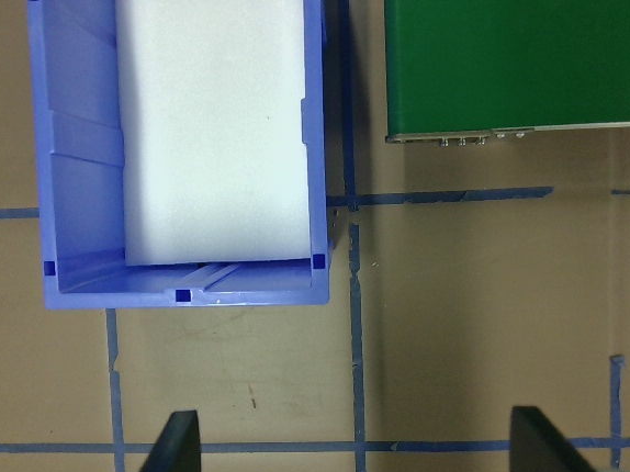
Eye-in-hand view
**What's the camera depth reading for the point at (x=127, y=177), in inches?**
17.5 inches

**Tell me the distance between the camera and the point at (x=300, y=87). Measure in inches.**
17.1 inches

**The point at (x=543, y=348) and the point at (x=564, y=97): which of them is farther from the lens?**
the point at (x=543, y=348)

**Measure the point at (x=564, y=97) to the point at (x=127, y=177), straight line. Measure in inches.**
14.2 inches

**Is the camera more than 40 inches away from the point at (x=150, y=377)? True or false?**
false

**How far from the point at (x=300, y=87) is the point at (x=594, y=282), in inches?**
12.4 inches

